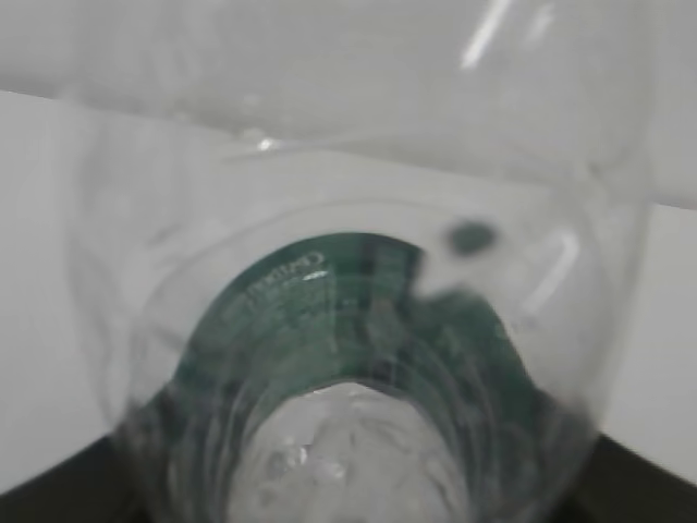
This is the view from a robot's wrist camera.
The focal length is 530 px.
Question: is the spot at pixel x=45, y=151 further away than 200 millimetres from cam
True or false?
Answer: true

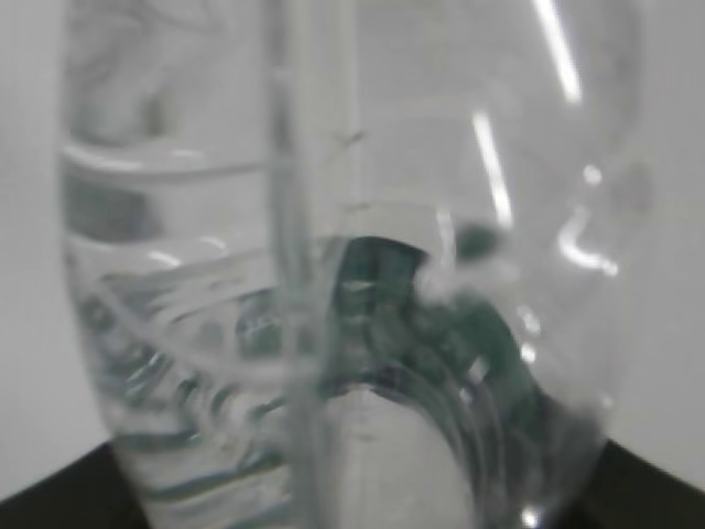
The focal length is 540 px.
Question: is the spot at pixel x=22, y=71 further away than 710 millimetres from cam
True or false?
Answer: false

